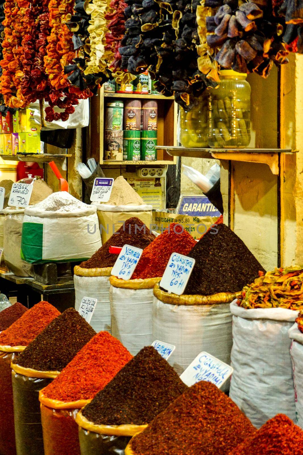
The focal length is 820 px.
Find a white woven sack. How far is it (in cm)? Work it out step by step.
Pixel: (262, 363)
Endpoints: (259, 308), (265, 422)
Size in the image = √((265 - 259)² + (422 - 308)²) = 114 px
True size ≈ 45.1 cm
Depth = focal length × true size / size in the image = 820 × 45.1 / 114 = 324.4 cm
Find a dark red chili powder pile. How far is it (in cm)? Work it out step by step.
Pixel: (137, 392)
Endpoints: (90, 421), (172, 369)
Size in the image = √((172 - 90)² + (421 - 369)²) = 97 px
True size ≈ 37.2 cm
Depth = focal length × true size / size in the image = 820 × 37.2 / 97 = 314.5 cm
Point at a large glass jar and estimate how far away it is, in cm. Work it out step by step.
Pixel: (229, 111)
Endpoints: (227, 148), (232, 70)
Size in the image = √((232 - 227)² + (148 - 70)²) = 78 px
True size ≈ 38.0 cm
Depth = focal length × true size / size in the image = 820 × 38.0 / 78 = 399.5 cm
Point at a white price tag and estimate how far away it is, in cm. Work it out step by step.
Pixel: (206, 370)
Endpoints: (182, 373), (233, 369)
Size in the image = √((233 - 182)² + (373 - 369)²) = 51 px
True size ≈ 20.4 cm
Depth = focal length × true size / size in the image = 820 × 20.4 / 51 = 328.0 cm
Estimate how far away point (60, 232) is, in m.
5.249
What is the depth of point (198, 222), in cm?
545.8
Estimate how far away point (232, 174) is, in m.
4.447
